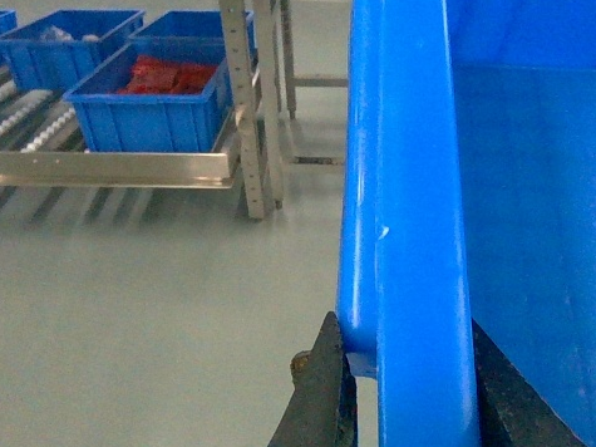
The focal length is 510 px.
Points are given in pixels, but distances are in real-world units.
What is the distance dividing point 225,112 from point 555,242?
1267 mm

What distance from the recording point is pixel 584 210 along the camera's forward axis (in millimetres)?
256

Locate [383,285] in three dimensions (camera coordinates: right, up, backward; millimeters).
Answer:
(14, -10, -80)

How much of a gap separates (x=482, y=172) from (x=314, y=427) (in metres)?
0.220

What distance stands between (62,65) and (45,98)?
11.5cm

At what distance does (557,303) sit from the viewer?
0.765 feet

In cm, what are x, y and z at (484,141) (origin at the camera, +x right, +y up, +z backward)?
(10.2, 4.5, -26.9)

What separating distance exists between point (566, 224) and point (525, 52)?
0.350 ft

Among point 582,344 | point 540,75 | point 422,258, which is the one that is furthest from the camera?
point 540,75

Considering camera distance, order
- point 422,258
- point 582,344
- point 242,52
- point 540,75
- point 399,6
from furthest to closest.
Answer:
point 242,52 → point 540,75 → point 582,344 → point 399,6 → point 422,258

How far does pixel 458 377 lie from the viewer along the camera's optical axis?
0.238 ft

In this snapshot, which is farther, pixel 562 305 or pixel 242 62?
pixel 242 62

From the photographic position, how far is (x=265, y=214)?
163.5cm

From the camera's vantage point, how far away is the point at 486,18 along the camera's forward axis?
264 millimetres

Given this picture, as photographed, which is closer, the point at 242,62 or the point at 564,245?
the point at 564,245

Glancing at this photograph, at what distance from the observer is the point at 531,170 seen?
26.3 centimetres

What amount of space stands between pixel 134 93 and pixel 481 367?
1.512 meters

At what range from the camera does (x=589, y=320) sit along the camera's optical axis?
0.754 feet

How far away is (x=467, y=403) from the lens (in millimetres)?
71

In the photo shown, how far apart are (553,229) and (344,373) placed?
21.0 centimetres

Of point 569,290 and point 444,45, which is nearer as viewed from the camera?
point 444,45

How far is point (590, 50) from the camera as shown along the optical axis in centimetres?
28.0

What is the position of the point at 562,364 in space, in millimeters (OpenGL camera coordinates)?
(120, -64, -220)
